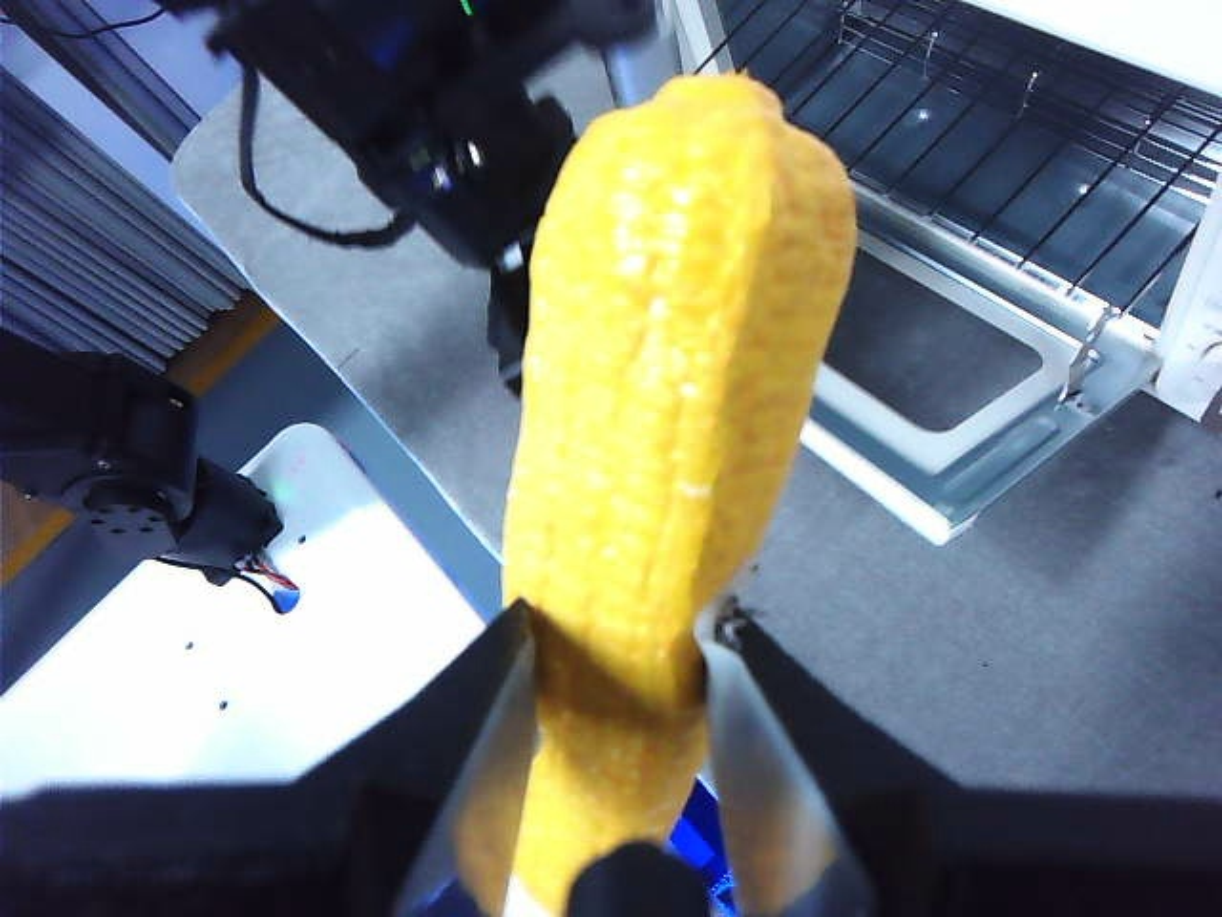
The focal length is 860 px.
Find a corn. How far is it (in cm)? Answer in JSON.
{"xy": [673, 402], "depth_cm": 10.1}
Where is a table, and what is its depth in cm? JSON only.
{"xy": [1070, 633], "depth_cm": 38.7}
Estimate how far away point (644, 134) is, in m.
0.10
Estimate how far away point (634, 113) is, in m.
0.10
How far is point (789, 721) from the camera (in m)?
0.09
